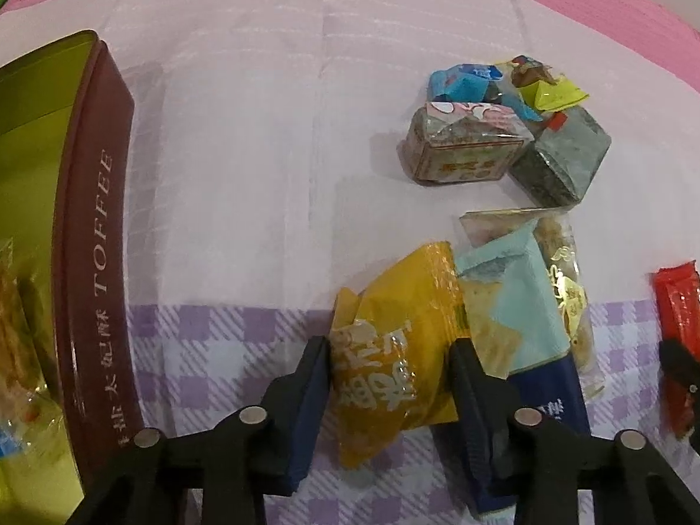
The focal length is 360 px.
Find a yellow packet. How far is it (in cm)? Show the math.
Pixel: (392, 336)
Edge pixels: (332, 361), (447, 350)
Span in the image = √((447 - 332)² + (361 - 350)²) = 116 px
True span ≈ 3.7 cm
Depth = focal length × true span / span in the image = 360 × 3.7 / 116 = 11.5 cm
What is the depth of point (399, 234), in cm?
15.7
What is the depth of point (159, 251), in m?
0.13
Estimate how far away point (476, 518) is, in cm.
13.0
